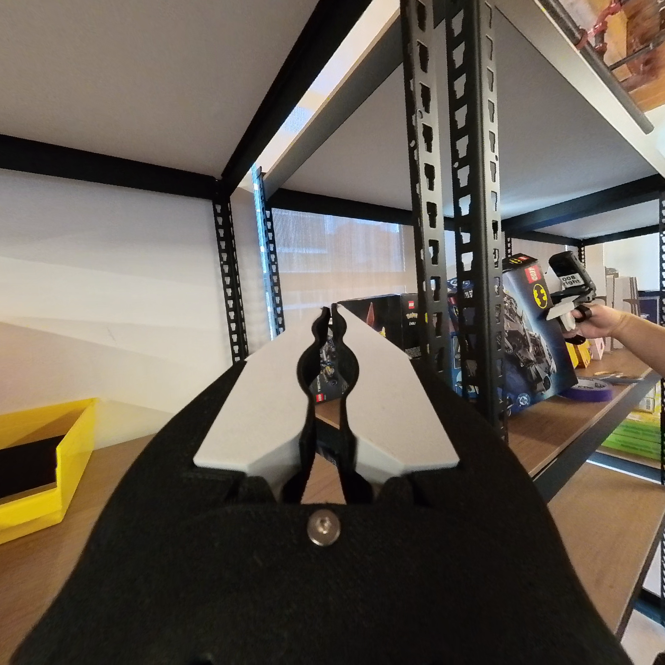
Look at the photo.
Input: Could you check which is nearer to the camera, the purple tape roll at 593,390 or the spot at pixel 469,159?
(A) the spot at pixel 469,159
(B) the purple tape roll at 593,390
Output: A
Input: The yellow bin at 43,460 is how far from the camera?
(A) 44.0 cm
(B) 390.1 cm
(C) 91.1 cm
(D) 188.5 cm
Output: A
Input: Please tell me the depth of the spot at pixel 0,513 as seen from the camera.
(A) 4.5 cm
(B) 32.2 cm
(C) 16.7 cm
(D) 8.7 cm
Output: B
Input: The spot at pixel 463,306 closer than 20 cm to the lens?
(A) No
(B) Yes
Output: A
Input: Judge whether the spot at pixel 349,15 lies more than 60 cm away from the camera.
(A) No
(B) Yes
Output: A
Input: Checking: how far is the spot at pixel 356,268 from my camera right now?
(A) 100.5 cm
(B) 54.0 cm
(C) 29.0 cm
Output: A
